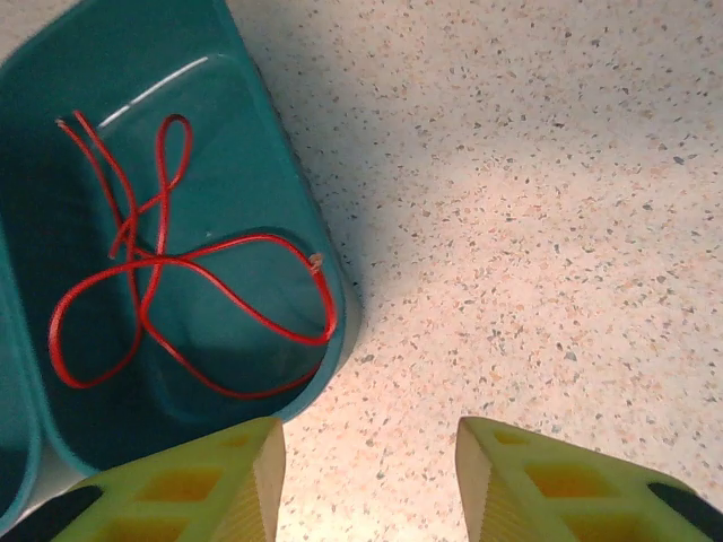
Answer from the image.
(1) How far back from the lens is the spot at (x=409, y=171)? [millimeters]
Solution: Its depth is about 245 mm.
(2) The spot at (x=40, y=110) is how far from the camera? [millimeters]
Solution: Estimated at 265 mm.
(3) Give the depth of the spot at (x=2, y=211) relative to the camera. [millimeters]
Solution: The camera is 235 mm from the spot at (x=2, y=211).
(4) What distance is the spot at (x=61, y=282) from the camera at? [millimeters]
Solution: About 247 mm.
